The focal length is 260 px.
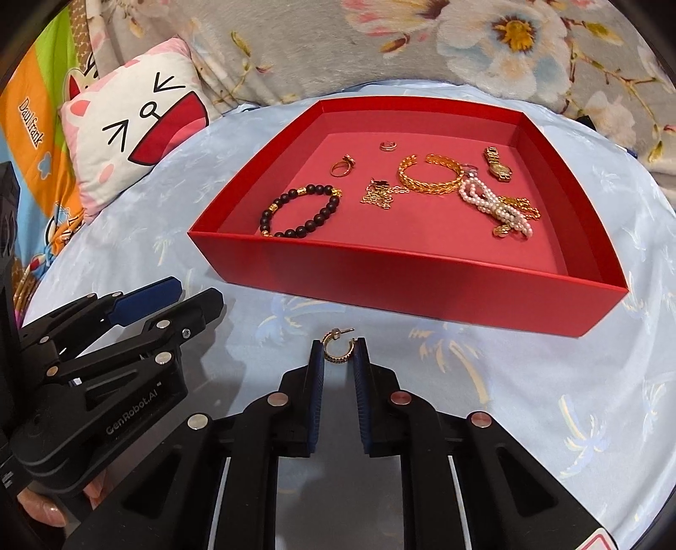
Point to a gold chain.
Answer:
(376, 195)

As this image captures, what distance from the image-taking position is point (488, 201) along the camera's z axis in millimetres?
167

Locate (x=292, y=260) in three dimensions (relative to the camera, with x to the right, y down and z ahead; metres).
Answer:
(-0.023, -0.011, 0.124)

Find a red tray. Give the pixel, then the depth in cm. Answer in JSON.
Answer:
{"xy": [406, 279], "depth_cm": 11.1}

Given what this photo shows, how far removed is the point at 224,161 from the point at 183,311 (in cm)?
27.7

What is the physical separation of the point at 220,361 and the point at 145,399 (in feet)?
0.241

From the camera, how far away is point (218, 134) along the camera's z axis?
36.6 cm

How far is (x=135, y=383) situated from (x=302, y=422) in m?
0.056

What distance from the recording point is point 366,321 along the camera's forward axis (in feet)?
0.453

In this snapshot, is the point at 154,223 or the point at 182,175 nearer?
the point at 154,223

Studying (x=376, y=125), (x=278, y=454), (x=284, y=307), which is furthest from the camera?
(x=376, y=125)

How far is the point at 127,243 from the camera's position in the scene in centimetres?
23.9

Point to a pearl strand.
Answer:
[494,203]

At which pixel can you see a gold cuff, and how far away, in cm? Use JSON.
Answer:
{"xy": [427, 178], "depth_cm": 20.5}

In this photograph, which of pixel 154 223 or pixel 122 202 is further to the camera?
pixel 122 202

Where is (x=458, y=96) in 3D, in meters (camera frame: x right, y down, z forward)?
(0.166, -0.264, 0.270)

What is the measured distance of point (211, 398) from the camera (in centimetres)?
12.2

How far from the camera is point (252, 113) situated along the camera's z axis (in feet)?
1.248

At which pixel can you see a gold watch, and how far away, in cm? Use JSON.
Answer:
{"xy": [498, 167], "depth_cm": 19.3}

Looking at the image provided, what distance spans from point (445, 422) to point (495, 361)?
0.065 m

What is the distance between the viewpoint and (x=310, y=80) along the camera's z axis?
38.3cm

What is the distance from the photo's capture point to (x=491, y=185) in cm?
18.9

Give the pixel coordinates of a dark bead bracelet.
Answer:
(302,210)
